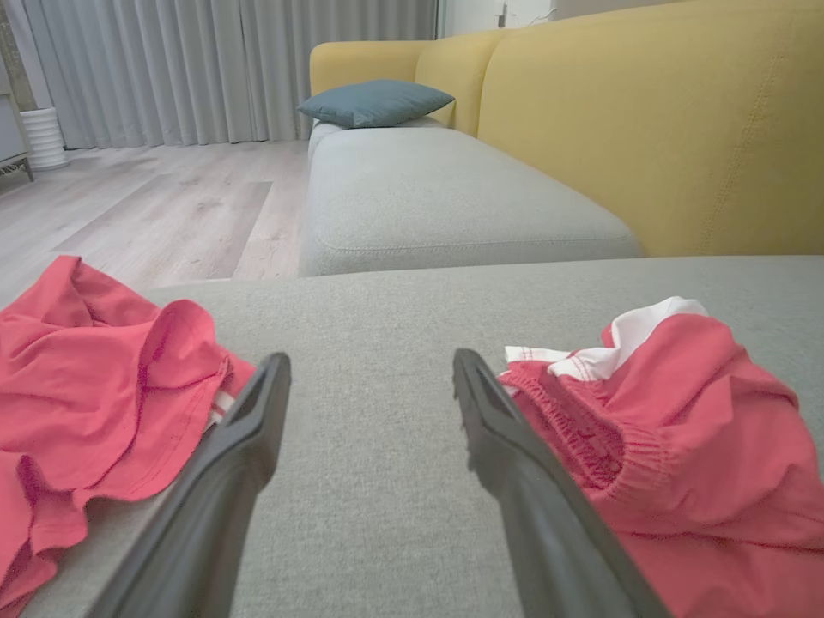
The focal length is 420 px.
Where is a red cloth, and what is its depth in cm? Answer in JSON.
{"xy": [63, 415], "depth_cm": 25.2}
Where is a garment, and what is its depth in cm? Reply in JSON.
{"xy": [692, 487], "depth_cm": 17.2}
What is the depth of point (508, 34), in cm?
135.9
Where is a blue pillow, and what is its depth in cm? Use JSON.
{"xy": [383, 101], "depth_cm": 158.1}
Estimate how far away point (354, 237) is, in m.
0.649
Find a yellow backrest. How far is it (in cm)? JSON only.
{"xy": [718, 112], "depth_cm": 57.1}
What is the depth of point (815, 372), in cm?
29.1
